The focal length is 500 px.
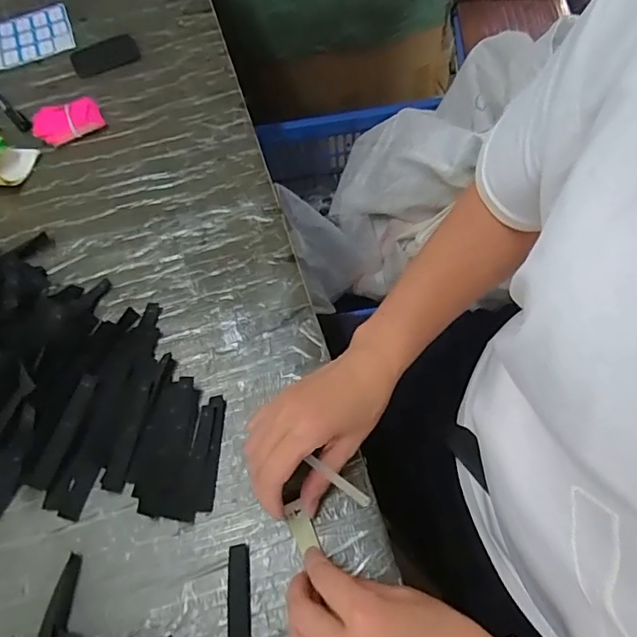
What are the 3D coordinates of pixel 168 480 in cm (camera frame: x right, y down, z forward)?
(-11.8, 12.7, 39.9)

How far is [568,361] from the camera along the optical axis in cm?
22.7

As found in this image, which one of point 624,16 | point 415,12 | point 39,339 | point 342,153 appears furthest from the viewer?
point 415,12

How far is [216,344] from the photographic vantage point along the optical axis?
457 millimetres

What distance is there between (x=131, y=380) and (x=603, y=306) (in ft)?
1.207

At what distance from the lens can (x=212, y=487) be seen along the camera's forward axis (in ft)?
1.295

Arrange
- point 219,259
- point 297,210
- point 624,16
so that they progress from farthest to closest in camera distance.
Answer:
point 297,210, point 219,259, point 624,16

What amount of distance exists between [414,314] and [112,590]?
0.301 metres

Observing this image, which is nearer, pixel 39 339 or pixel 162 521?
pixel 162 521

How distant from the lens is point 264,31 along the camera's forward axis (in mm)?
1452

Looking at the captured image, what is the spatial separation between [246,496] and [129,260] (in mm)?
272

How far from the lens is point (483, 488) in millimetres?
380

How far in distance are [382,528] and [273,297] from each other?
0.223 m

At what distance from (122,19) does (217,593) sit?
76.6 cm

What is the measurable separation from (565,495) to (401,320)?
17.1 cm

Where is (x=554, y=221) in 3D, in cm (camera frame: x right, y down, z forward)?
(11.9, -4.9, 24.6)

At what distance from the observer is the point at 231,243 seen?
51.6 cm

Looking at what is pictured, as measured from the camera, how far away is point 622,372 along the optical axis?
7.90 inches

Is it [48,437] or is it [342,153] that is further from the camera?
[342,153]

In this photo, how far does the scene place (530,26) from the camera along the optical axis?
1045 mm

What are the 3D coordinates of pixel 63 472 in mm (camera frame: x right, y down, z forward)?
(-200, 122, 404)

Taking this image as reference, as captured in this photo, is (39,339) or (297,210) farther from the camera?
(297,210)

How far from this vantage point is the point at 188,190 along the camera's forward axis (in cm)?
55.9
